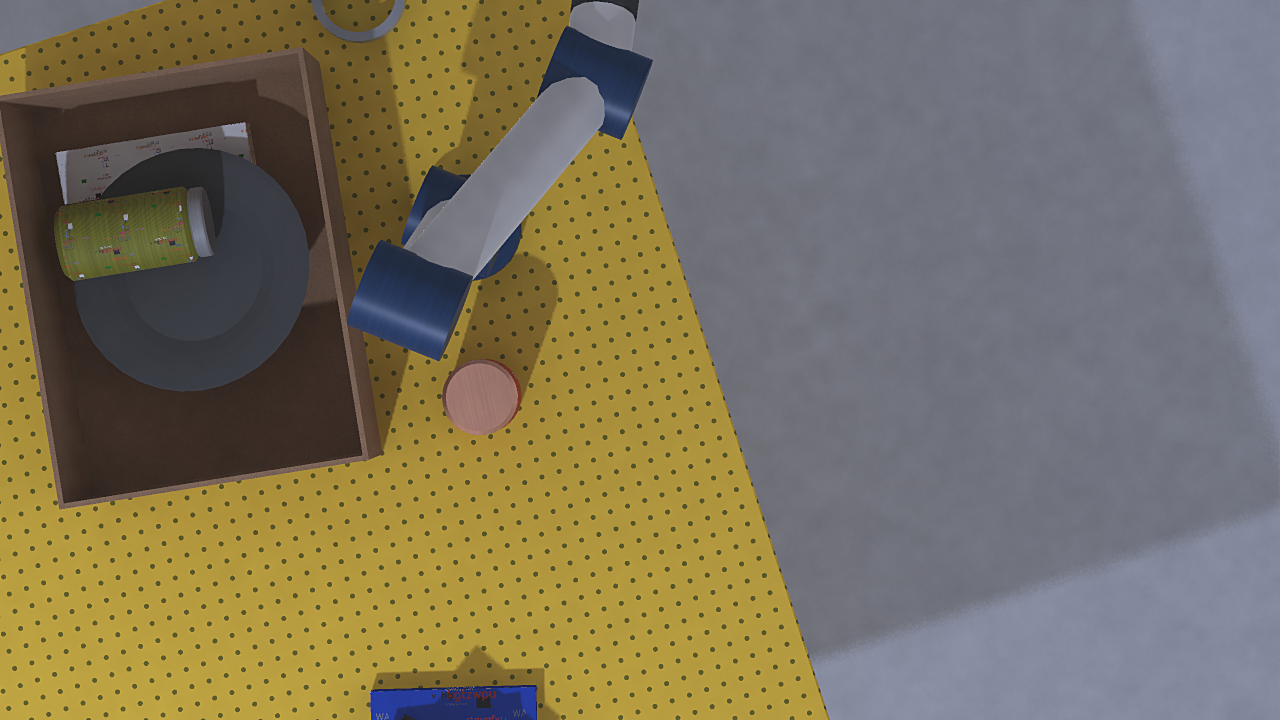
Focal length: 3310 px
### Give me the depth of the can located at 481,396.
10.6 feet

### Give me the depth of the plate located at 207,296.
10.7 feet

### Give me the depth of point 154,384.
10.7 feet

### Give me the depth of point 1135,635.
14.1 feet

### Give me the depth of the jar located at 134,232.
10.5 feet

### Give me the depth of point 10,40.
14.0 feet

